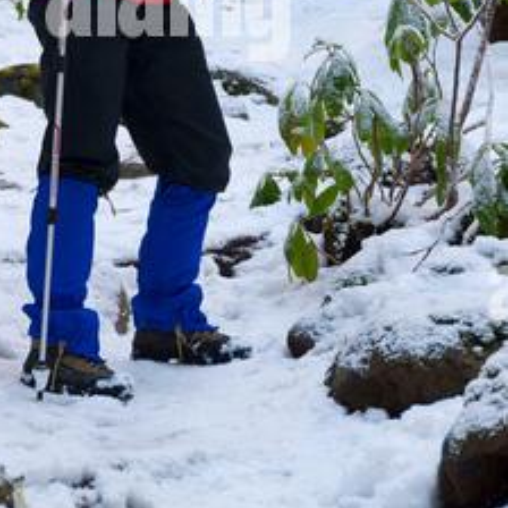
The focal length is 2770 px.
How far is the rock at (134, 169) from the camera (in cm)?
1280.5
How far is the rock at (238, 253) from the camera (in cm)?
1079.7
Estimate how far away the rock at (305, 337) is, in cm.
853.9
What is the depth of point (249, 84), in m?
15.297
